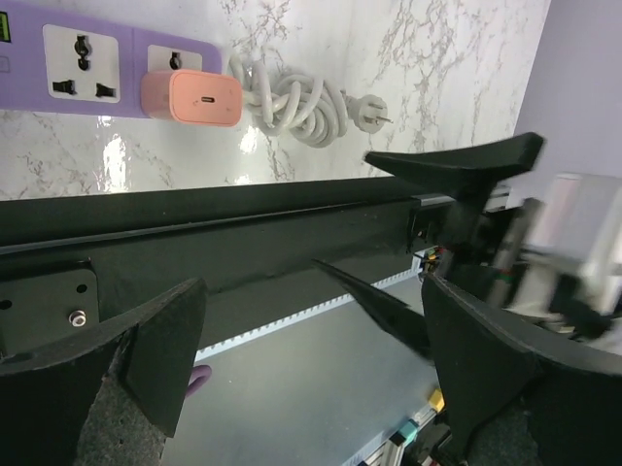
### If a grayscale depth render shows close things white and distant things black, which would be blacker, the plug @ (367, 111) or the purple power strip?
The plug

### With focus locked on the plug, does the purple power strip sit in front of the focus or behind the focus?
In front of the focus

### Does hugging the right side of the frame give more or less clearance from the purple power strip than hugging the left side?
More

### Taking x as the pixel column, increasing rightward, which object would argmin over x return: the purple power strip or the plug?
The purple power strip

### Do you disagree or agree: the gripper isn't to the left of the plug in the wrist camera image.
Disagree

